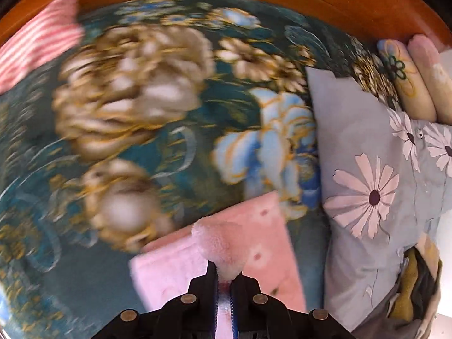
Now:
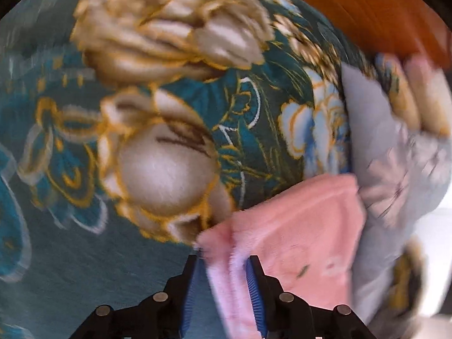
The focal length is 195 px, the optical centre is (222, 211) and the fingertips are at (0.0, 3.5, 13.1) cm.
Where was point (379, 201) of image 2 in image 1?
[345, 211]
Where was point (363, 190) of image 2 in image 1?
[327, 201]
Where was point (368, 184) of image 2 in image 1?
[334, 195]
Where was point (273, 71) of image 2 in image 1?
[210, 109]
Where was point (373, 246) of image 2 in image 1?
[342, 256]
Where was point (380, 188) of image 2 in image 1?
[345, 198]
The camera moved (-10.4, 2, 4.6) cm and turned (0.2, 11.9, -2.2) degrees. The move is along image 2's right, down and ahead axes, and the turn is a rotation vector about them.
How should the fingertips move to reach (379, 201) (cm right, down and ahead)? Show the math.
Same point in image 1: (345, 211)
Lens distortion: too large to triangulate
Depth ≈ 20.6 cm
Right of the camera ≈ 22.0 cm
Down from the camera ≈ -1.4 cm
From the fingertips = (right, down, depth) − fingertips = (22.0, -1.4, 20.6) − (0.0, 3.5, 13.1) = (22.0, -4.9, 7.5) cm
Between the fingers? no
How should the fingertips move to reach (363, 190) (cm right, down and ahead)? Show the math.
Same point in image 1: (327, 201)
Lens distortion: too large to triangulate
Depth ≈ 22.3 cm
Right of the camera ≈ 20.1 cm
Down from the camera ≈ -2.9 cm
From the fingertips = (right, down, depth) − fingertips = (20.1, -2.9, 22.3) − (0.0, 3.5, 13.1) = (20.1, -6.4, 9.2) cm
Between the fingers? no
